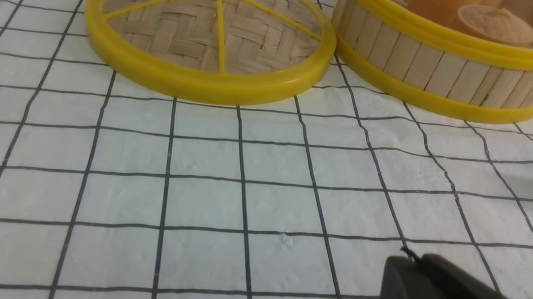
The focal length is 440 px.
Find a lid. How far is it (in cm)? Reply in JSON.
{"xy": [212, 44], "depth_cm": 34.5}
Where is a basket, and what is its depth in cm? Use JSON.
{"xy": [434, 68], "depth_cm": 34.9}
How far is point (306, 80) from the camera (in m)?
0.355
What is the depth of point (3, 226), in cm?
23.1
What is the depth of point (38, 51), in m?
0.347
